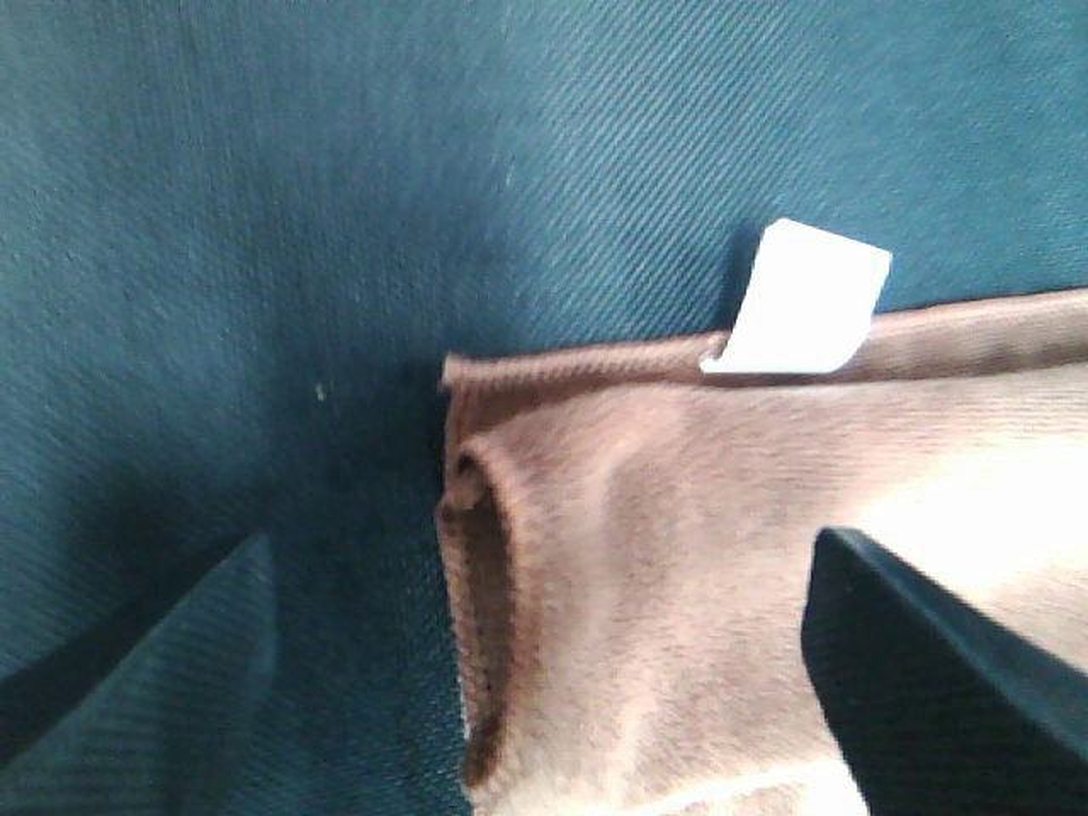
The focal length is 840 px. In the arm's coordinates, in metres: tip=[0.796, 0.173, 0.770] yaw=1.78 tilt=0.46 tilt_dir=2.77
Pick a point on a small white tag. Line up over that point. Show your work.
Small white tag: pixel (813, 289)
Where the gripper would land: (500, 557)
Error right in the image: about 0.068 m
Error up in the image: about 0.050 m
Image right, in the arm's axes = (cos(yaw), sin(yaw)) = (cos(1.78), sin(1.78)) = (-0.208, 0.978)
Image up, in the arm's axes = (-sin(yaw), cos(yaw)) = (-0.978, -0.208)
Move = error right * image right + error up * image up = 0.068 * (-0.208, 0.978) + 0.050 * (-0.978, -0.208) = (-0.063, 0.056) m
Goal = tip + move = (0.796, 0.173) + (-0.063, 0.056) = (0.733, 0.229) m
Distance to move = sqrt((-0.063)^2 + 0.056^2) = 0.084 m
Lined up already (within 0.02 m)? 0.084 >= 0.02, so no
